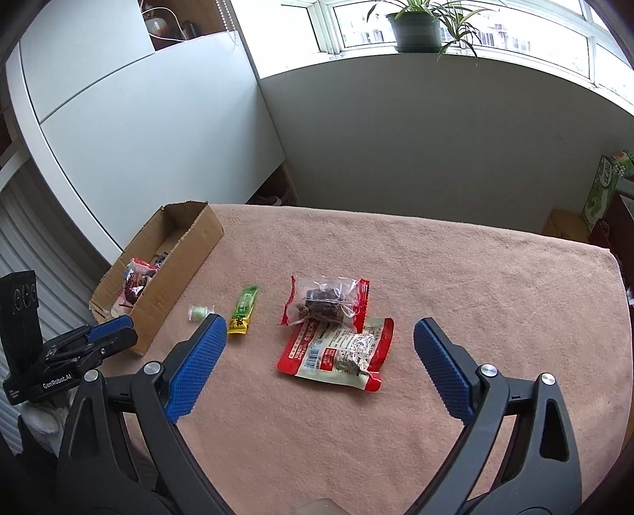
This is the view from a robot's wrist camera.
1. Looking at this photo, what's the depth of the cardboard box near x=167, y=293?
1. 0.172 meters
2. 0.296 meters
2
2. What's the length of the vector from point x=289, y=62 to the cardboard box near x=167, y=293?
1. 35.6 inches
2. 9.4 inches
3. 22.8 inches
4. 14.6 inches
1
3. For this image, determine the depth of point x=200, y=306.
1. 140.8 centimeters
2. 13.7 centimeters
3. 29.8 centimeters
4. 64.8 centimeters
3
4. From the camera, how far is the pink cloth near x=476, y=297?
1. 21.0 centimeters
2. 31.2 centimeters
1
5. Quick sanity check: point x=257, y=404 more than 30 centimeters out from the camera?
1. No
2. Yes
1
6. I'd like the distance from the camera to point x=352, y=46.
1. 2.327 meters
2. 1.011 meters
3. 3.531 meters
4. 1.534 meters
2
